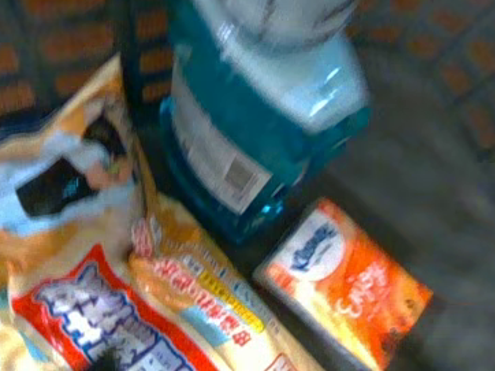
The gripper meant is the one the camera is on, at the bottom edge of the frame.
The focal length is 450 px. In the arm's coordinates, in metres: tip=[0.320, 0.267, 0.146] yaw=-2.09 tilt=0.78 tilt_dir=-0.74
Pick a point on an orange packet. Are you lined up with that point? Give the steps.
Orange packet: pixel (335, 277)
Where the gripper would land if lowered straight down: (207, 349)
Gap right in the image ≈ 0.059 m
Gap up in the image ≈ 0.032 m
Image right, in the arm's axes = (cos(yaw), sin(yaw)) = (cos(-2.09), sin(-2.09)) = (-0.496, -0.868)
Image up, in the arm's axes = (-sin(yaw), cos(yaw)) = (0.868, -0.496)
Move = gap right × image right + gap up × image up = 0.059 × (-0.496, -0.868) + 0.032 × (0.868, -0.496) = (-0.001, -0.067) m
Target = tip + move = (0.320, 0.267) + (-0.001, -0.067) = (0.319, 0.200) m
Length of the move = √((-0.001)² + (-0.067)²) = 0.067 m
Lined up (within 0.02 m)? 0.067 ≥ 0.02, so no
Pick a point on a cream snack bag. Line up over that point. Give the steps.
Cream snack bag: pixel (41, 233)
Where the gripper would land if lowered straight down: (207, 349)
Gap right in the image ≈ -0.065 m
Gap up in the image ≈ 0.040 m
Image right, in the arm's axes = (cos(yaw), sin(yaw)) = (cos(-2.09), sin(-2.09)) = (-0.496, -0.868)
Image up, in the arm's axes = (-sin(yaw), cos(yaw)) = (0.868, -0.496)
Move = gap right × image right + gap up × image up = -0.065 × (-0.496, -0.868) + 0.040 × (0.868, -0.496) = (0.067, 0.037) m
Target = tip + move = (0.320, 0.267) + (0.067, 0.037) = (0.387, 0.304) m
Length of the move = √(0.067² + 0.037²) = 0.077 m
Lined up to begin with (within 0.02 m)? 0.077 ≥ 0.02, so no
